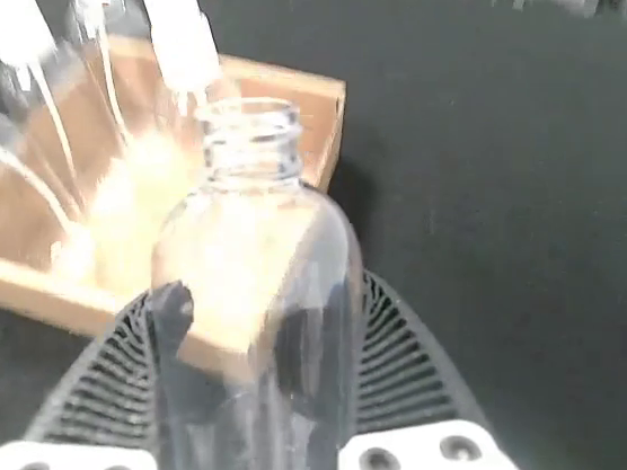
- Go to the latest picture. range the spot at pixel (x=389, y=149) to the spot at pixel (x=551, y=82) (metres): 0.119
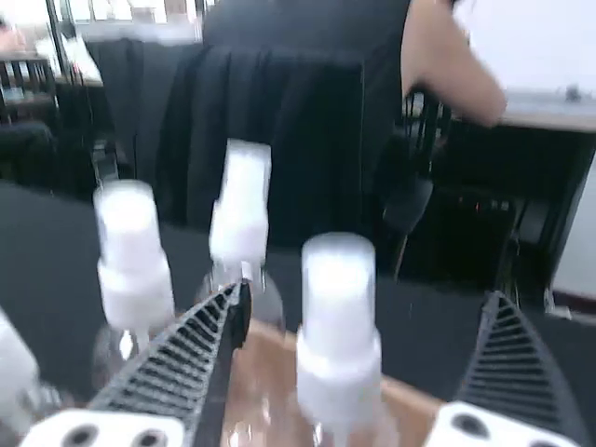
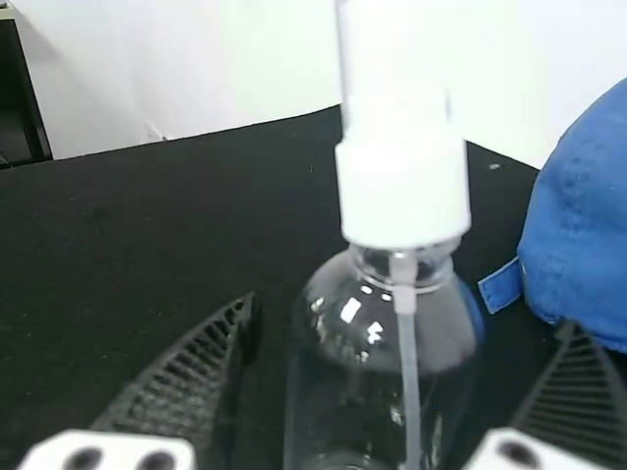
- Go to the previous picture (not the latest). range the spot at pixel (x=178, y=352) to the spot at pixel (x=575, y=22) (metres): 1.809
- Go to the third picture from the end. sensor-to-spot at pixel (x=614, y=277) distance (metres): 0.263
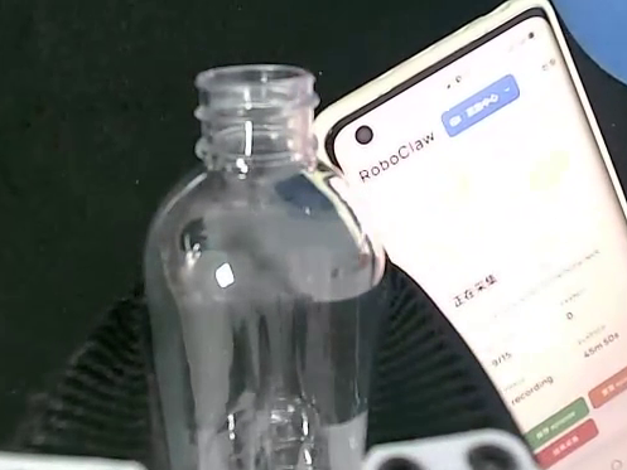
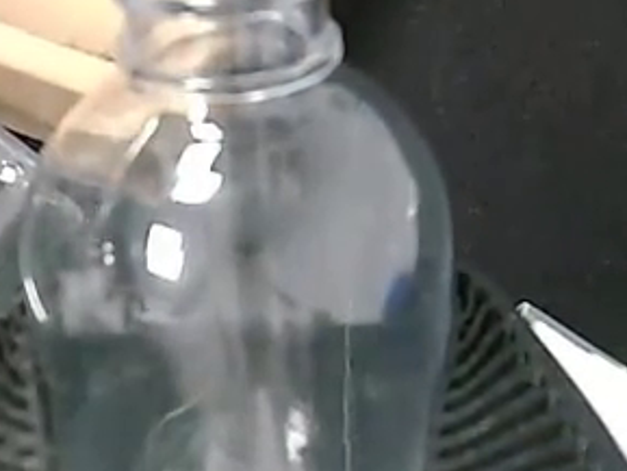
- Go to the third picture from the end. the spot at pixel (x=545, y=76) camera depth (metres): 0.386
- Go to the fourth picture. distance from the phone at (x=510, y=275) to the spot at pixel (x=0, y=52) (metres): 0.149
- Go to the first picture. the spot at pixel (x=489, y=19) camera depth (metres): 0.373
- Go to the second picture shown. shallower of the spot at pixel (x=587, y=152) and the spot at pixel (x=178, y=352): spot at pixel (x=178, y=352)
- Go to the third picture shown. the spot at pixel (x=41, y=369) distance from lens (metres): 0.192
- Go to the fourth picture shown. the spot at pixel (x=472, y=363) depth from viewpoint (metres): 0.100
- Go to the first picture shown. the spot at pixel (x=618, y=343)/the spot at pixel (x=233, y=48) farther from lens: spot at pixel (x=233, y=48)
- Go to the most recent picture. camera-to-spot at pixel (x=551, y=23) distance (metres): 0.215
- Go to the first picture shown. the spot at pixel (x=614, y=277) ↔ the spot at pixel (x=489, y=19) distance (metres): 0.210
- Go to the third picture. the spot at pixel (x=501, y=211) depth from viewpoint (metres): 0.323
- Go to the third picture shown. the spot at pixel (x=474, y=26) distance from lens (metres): 0.419
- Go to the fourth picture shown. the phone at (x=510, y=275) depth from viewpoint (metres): 0.175
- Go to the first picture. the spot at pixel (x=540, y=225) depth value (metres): 0.279
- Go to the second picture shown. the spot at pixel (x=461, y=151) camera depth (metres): 1.615
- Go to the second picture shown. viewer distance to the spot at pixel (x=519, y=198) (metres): 1.639
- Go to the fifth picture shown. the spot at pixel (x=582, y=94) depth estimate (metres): 0.212
